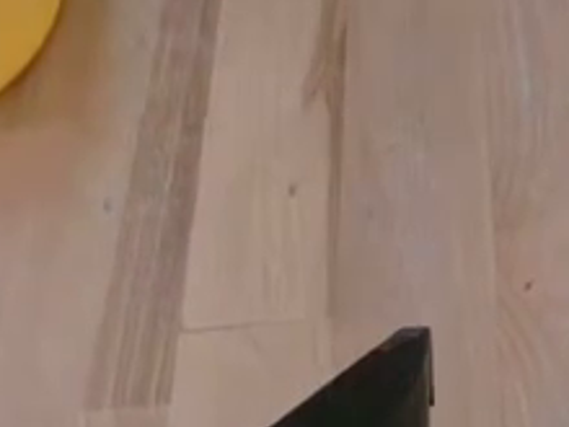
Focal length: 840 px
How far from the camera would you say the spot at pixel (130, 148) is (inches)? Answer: 11.6in
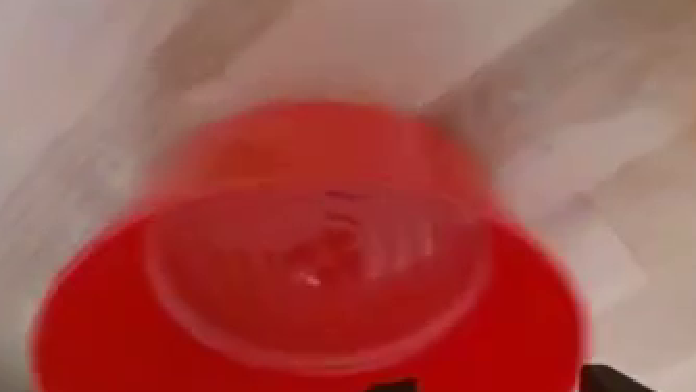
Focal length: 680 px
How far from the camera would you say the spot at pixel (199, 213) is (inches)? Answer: 6.9in
